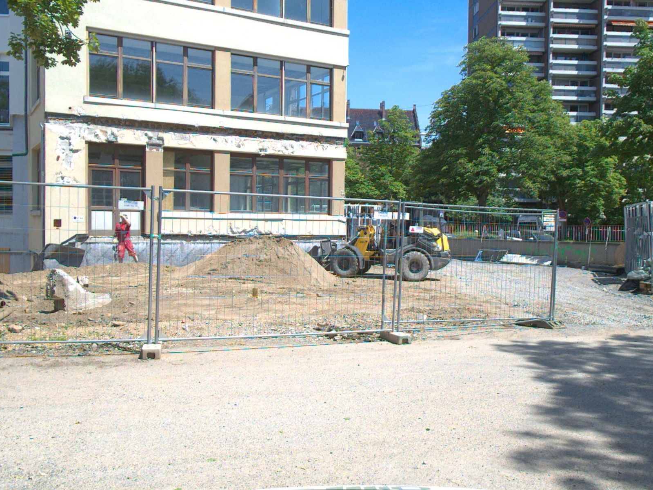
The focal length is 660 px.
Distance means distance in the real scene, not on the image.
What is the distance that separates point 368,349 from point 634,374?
331 centimetres

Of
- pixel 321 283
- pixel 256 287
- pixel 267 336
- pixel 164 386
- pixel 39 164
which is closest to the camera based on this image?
pixel 164 386

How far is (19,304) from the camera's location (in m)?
13.7

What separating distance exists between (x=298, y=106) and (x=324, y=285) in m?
18.5

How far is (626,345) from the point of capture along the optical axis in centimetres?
957

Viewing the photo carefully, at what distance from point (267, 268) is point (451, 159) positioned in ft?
74.7

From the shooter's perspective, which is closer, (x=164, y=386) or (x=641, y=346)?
(x=164, y=386)

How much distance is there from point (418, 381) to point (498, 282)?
14503 millimetres

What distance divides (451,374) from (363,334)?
9.23 ft

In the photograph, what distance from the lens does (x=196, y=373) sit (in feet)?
24.3

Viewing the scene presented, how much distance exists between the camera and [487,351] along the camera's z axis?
8.94 meters

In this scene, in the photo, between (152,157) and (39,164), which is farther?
(39,164)

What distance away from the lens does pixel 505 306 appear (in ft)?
50.4

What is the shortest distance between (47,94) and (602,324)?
2143cm

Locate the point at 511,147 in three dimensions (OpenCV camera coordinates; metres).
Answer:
(12.06, -6.02, 42.53)

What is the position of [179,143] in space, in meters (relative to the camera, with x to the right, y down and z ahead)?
(-6.14, -4.04, 27.66)

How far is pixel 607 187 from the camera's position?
5389cm

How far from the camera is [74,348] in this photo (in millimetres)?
8500

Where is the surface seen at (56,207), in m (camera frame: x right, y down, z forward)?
(-10.28, -1.38, 25.38)

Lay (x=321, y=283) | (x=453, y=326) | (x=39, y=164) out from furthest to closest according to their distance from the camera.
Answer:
(x=39, y=164) → (x=321, y=283) → (x=453, y=326)

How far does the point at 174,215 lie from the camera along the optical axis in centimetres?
2761

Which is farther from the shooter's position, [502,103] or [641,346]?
[502,103]

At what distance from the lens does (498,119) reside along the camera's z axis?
39757 millimetres
